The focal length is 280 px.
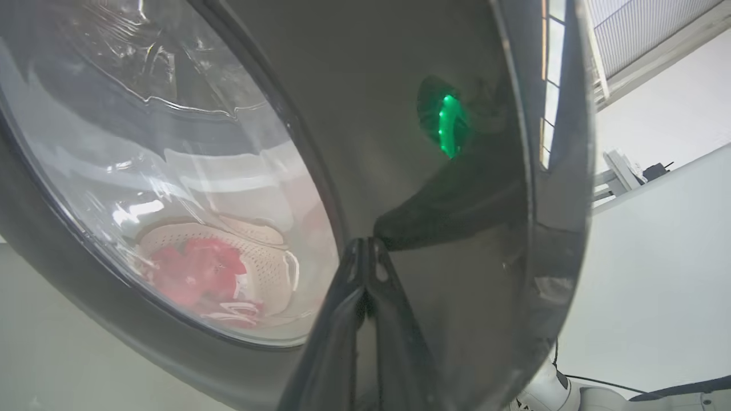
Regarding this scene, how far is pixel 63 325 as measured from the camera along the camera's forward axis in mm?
482

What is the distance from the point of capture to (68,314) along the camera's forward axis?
493mm
